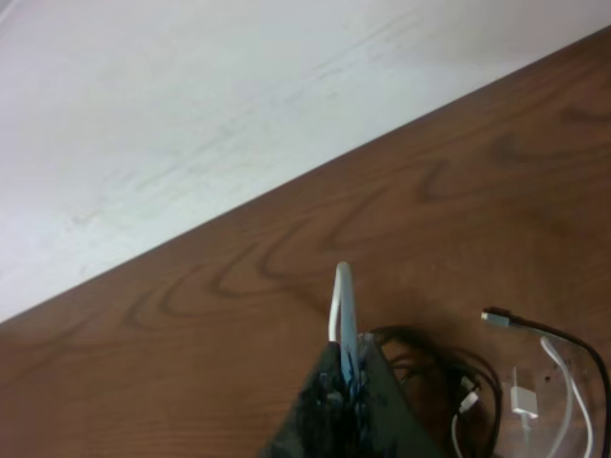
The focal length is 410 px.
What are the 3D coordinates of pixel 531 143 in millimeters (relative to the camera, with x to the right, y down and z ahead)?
(235, -89, 410)

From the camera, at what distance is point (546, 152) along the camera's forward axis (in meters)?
0.400

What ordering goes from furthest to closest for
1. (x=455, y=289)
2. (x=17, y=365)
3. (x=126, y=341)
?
(x=17, y=365)
(x=126, y=341)
(x=455, y=289)

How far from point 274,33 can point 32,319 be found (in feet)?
2.753

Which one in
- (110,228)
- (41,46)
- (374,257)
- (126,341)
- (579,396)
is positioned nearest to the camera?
(41,46)

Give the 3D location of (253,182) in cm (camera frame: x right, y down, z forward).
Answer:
(-6.8, -6.3, 56.6)

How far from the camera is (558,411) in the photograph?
352 mm

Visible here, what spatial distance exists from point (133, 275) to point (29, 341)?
333 mm

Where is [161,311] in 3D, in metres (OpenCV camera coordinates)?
(-0.227, 0.130, 0.674)

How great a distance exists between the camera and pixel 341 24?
1.121 feet

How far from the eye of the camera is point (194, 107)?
40.7cm

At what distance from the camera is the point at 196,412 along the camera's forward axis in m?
0.590

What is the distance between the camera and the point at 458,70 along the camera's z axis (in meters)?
0.419

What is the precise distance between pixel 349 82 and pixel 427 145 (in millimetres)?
129

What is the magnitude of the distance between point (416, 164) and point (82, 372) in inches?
26.69

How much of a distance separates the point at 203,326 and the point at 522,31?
54.3cm

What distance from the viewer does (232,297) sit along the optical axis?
1.955 feet

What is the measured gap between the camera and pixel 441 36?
14.60 inches

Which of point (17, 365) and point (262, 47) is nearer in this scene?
point (262, 47)

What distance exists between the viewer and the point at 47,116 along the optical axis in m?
0.388

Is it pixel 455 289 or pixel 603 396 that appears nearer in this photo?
pixel 603 396

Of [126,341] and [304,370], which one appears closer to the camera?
[304,370]

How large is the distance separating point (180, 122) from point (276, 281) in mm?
238
